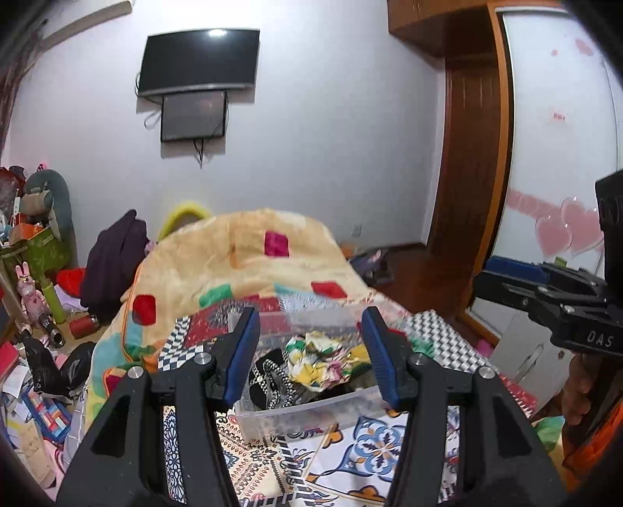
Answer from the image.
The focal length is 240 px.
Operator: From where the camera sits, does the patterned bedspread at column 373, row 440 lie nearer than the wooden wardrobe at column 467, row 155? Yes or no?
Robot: Yes
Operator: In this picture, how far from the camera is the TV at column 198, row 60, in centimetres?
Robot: Approx. 94.7 cm
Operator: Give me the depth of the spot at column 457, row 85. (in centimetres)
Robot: Approx. 152.1 cm
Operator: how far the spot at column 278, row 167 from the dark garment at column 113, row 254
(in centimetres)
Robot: Approx. 117.1 cm
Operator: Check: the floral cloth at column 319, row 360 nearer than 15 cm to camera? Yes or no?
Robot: No
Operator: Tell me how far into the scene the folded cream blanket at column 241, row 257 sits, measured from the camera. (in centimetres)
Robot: Approx. 72.6 cm
